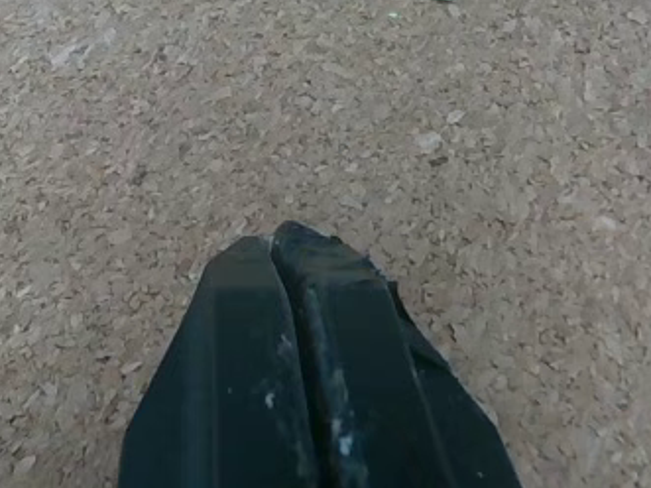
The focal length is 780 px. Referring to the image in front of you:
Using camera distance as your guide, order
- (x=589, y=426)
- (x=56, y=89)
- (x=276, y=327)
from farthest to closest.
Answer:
(x=56, y=89) > (x=589, y=426) > (x=276, y=327)

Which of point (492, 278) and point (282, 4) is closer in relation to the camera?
point (492, 278)

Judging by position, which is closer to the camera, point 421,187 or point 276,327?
point 276,327

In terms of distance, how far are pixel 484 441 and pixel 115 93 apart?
81 millimetres

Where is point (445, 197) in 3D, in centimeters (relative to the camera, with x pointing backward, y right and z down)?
(-11.6, 1.7, -0.7)

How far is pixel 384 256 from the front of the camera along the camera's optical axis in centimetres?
11.0

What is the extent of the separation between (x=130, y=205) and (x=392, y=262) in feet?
0.125

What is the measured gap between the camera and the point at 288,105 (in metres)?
0.123

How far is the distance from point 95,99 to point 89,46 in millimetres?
13

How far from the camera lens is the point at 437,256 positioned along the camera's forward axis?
11.0 cm

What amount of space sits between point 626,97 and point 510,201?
3.0 centimetres

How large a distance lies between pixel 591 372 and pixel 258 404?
0.055 m

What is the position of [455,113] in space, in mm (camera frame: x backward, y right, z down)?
(-124, 20, -21)

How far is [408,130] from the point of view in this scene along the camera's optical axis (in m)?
0.122

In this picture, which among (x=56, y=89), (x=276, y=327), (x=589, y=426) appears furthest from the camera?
(x=56, y=89)

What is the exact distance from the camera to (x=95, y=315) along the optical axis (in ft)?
0.332

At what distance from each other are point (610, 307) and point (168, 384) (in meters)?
0.064

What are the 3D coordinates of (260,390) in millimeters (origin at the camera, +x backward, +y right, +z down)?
(-65, -6, 12)

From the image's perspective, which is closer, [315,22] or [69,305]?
[69,305]

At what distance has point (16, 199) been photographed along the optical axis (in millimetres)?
110

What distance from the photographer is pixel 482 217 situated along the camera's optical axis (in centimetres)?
11.4

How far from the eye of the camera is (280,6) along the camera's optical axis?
0.135 m

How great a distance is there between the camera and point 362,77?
12.7 centimetres
